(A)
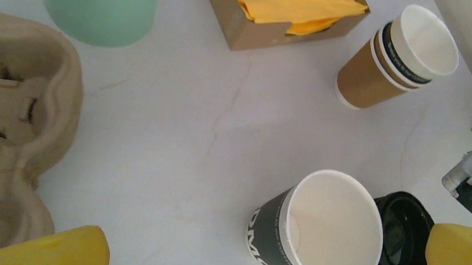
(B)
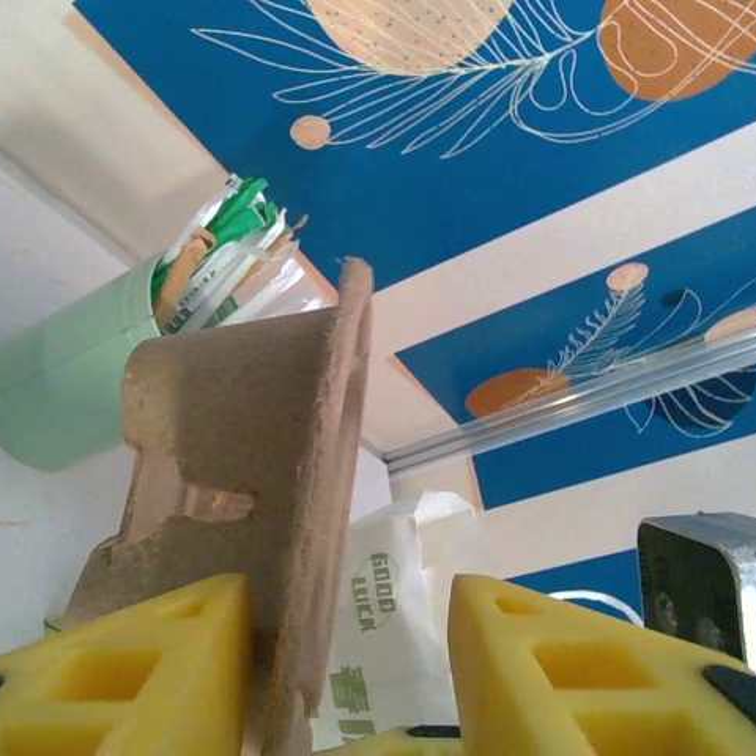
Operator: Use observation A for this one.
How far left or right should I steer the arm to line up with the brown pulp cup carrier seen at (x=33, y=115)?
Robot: left: 17.0 cm
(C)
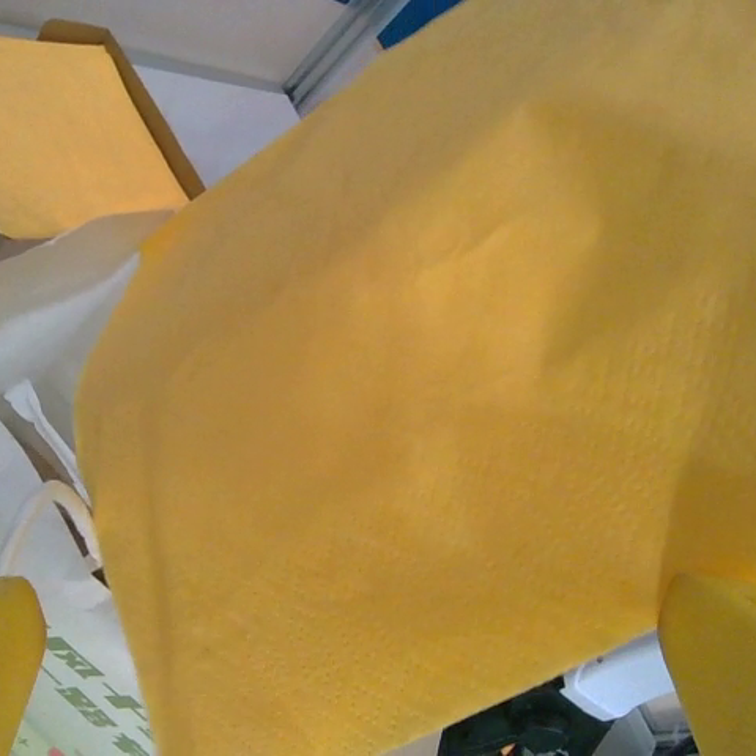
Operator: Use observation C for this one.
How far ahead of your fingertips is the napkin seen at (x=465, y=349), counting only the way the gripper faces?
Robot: 3.1 cm
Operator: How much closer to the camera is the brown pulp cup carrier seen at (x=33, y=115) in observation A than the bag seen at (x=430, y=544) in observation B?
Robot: 8.4 cm
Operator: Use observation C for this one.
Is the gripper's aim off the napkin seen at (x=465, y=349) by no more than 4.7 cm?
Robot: yes
